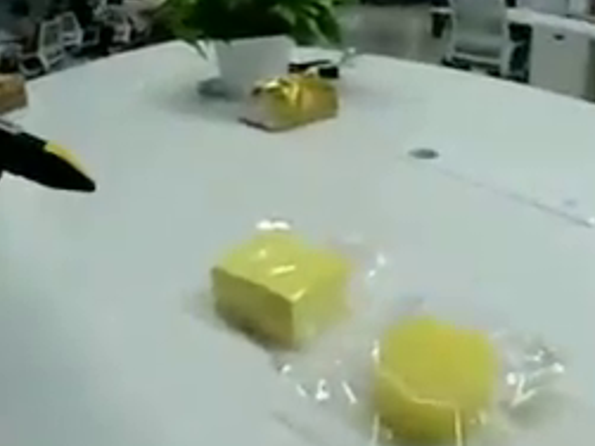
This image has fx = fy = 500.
> Pulled directly away from the camera, would the yellow silicone block near (276, 285) lead the way ahead of the potted plant?
no
> If someone denied that the potted plant is nearer the camera than the yellow silicone block near (276, 285), would they be right or wrong?
right
